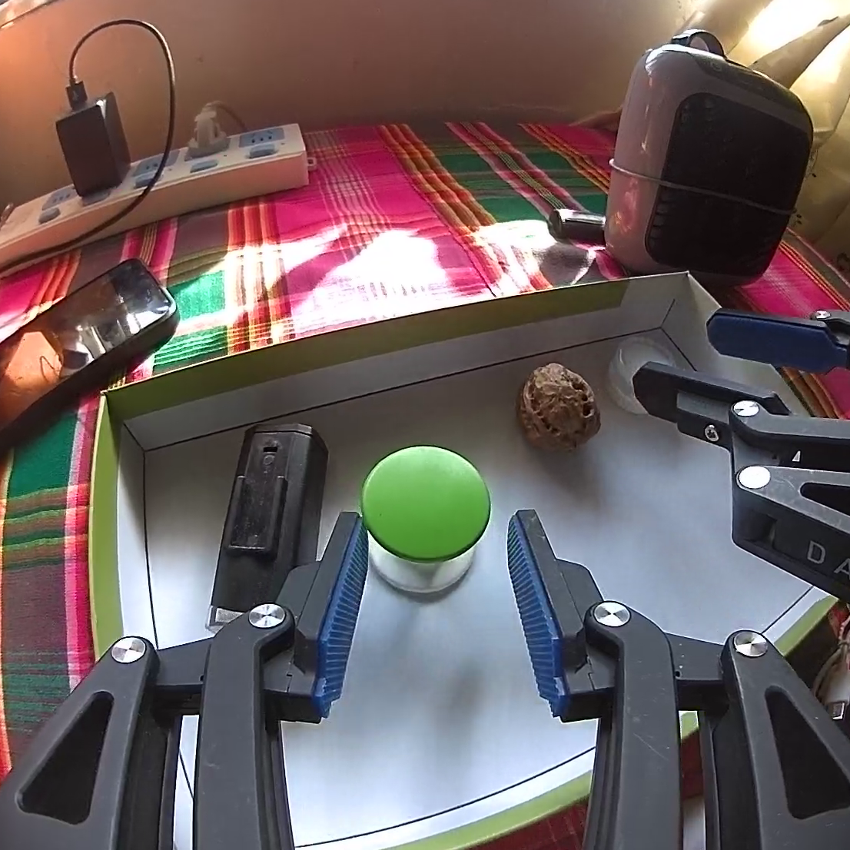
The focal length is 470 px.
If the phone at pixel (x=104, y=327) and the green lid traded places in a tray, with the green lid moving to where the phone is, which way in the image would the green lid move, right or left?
left
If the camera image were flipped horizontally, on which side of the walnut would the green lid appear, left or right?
right
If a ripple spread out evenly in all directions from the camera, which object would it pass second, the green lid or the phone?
the phone
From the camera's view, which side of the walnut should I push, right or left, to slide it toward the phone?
right
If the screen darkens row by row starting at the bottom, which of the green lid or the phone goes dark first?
the green lid
